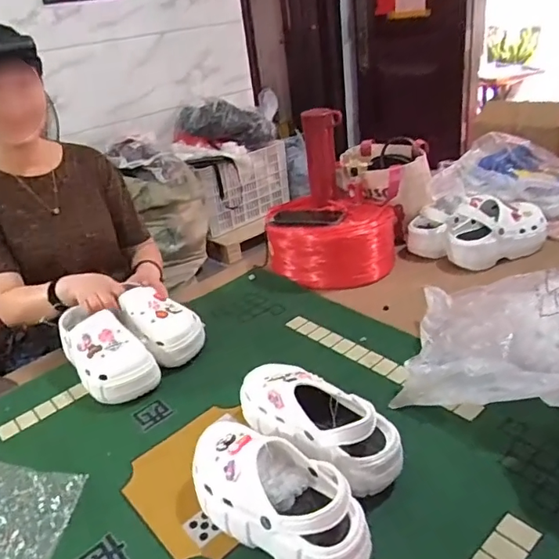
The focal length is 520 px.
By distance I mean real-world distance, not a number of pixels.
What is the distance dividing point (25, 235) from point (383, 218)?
0.777 metres

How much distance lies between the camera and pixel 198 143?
8.624 ft

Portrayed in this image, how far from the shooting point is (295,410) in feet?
2.139

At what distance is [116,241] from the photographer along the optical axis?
3.973 ft

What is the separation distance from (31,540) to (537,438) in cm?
66.1

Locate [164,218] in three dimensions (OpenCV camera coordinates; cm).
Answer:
(-52.5, -27.9, 234.3)

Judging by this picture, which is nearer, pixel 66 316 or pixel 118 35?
pixel 66 316

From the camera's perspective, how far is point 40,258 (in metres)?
1.135

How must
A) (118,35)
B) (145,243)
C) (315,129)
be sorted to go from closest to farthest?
(315,129) < (145,243) < (118,35)

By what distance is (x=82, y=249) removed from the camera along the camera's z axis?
1.172m

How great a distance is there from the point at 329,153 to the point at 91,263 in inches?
23.37

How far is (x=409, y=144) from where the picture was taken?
1171mm

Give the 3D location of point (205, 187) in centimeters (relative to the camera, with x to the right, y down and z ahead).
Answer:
(-36.9, -45.8, 256.7)

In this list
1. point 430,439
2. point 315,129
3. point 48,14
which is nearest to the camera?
point 430,439

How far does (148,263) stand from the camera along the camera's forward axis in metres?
1.245

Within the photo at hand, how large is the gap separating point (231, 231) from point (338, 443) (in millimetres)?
2341

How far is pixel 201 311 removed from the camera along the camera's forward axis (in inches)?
40.39

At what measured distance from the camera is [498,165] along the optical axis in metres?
1.268

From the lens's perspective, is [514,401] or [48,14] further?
[48,14]

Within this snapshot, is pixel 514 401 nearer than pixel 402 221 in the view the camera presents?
Yes

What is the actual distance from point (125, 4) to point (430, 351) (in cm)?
243.2

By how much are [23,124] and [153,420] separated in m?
0.669

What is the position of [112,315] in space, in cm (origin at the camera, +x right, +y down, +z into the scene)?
(-29.2, 6.4, 90.0)
